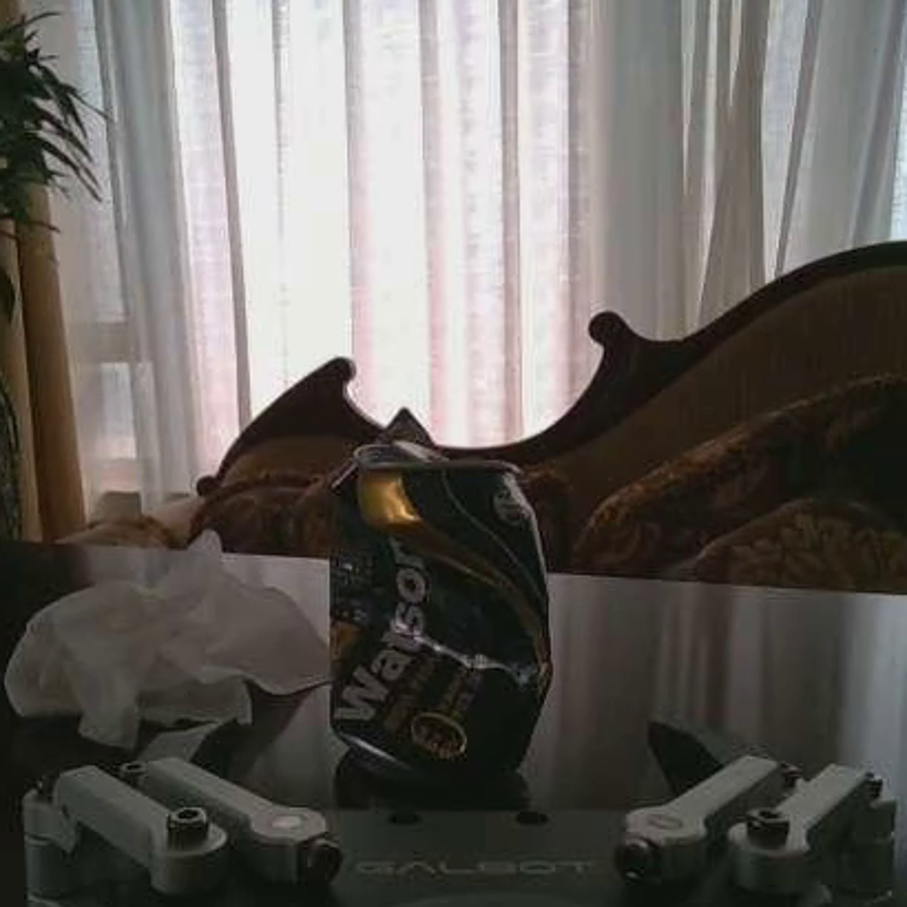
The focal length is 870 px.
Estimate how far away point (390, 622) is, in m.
0.255
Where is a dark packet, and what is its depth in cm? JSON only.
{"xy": [441, 636], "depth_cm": 24.6}
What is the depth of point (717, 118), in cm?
200.9
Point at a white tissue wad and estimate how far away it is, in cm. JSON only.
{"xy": [120, 653], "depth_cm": 28.5}
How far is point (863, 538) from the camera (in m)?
1.190
